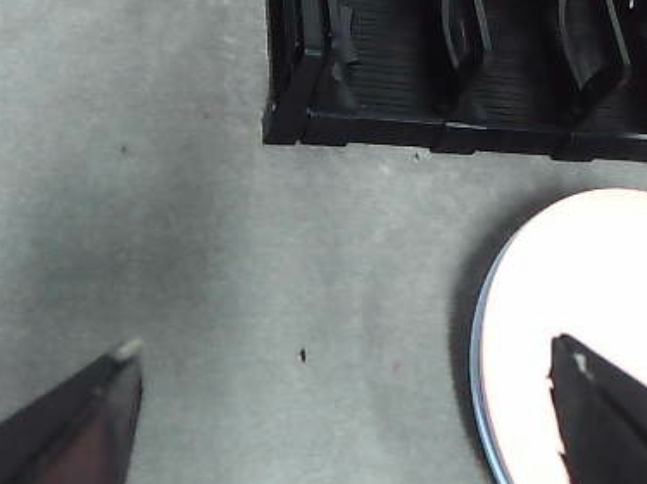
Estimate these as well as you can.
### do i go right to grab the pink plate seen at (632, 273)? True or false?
true

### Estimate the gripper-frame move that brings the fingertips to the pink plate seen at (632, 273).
right by 0.145 m; down by 0.117 m; forward by 0.254 m

